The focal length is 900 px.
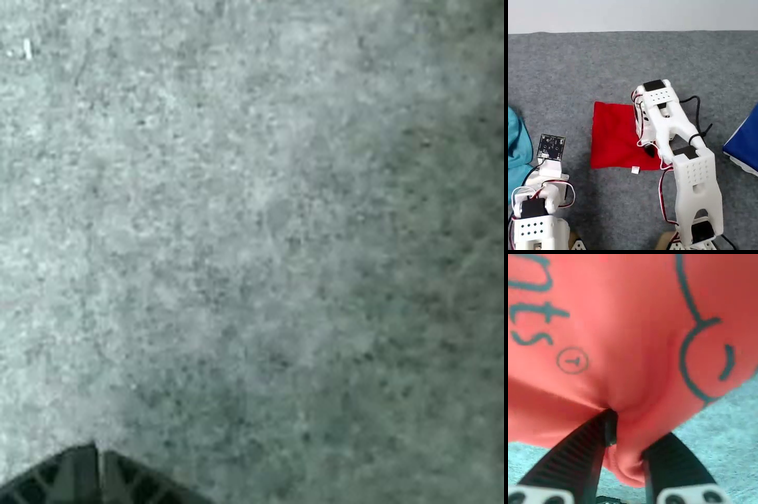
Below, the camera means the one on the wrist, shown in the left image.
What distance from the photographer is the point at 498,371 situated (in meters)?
0.144

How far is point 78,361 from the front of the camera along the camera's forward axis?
0.147 m

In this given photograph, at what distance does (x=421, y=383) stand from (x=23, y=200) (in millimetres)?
73

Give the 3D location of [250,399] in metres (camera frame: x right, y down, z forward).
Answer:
(0.000, 0.024, 0.144)

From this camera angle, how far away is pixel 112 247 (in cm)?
15.1

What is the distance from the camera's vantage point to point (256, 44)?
0.517 feet

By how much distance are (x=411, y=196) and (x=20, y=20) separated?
0.075 meters

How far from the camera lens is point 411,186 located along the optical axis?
0.151m

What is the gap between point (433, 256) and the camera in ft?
0.486

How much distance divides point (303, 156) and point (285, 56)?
0.059 ft

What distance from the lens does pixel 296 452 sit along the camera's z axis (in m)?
0.142

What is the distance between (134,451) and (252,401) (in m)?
0.021

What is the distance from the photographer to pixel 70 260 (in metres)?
0.151

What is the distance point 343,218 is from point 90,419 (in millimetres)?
53

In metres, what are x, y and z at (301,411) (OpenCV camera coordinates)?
(0.008, 0.025, 0.144)

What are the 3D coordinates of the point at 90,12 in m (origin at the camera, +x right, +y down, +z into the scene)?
(-0.029, -0.042, 0.161)

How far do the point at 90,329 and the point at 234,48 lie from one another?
0.054 metres

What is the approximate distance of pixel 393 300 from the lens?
147 millimetres
